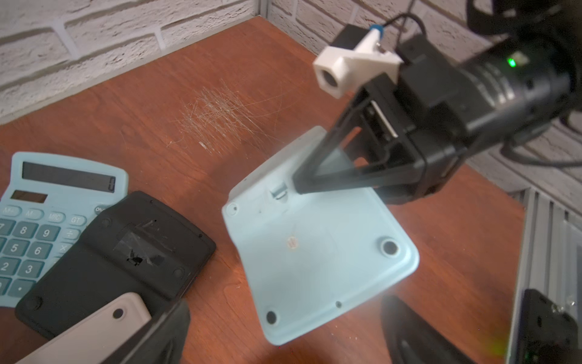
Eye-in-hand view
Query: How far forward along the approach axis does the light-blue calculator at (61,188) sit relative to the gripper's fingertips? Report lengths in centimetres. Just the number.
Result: 14.0
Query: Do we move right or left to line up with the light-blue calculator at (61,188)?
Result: left
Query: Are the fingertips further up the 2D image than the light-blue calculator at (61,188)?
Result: no
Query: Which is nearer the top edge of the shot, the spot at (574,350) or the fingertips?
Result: the fingertips
